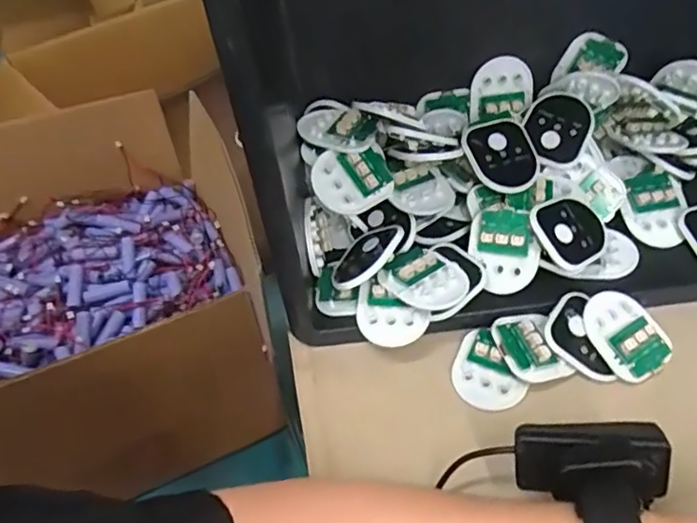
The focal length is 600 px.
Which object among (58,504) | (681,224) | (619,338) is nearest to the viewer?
(58,504)

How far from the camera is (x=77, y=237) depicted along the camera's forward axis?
71.5cm

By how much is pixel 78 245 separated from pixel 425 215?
1.489 feet

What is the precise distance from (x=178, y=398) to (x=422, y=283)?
0.859 ft

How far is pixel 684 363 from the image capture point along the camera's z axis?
0.384 meters

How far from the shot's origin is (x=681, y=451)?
1.145ft

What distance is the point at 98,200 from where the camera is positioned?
0.782m

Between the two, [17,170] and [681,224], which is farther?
[17,170]

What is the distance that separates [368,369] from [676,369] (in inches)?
7.86

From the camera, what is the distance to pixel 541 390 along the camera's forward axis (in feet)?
1.246

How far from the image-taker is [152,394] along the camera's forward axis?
513 millimetres

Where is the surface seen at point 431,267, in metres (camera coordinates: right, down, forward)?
(0.056, 0.004, 0.403)

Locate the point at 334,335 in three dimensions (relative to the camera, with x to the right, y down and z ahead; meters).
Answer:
(-0.009, 0.051, 0.415)

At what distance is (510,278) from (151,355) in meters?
0.288

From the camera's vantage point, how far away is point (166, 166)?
0.778m

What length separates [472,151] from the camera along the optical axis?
436 mm

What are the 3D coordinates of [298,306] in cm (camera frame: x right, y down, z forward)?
(-3.3, 3.0, 40.4)

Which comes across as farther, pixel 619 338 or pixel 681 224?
pixel 681 224

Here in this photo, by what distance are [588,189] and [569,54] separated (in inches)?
4.33

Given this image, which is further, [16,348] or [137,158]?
[137,158]

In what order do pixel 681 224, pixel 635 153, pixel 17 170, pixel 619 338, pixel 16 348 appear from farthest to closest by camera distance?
1. pixel 17 170
2. pixel 16 348
3. pixel 635 153
4. pixel 681 224
5. pixel 619 338

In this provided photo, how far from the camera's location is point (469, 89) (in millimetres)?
473

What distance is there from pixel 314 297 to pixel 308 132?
11.6cm
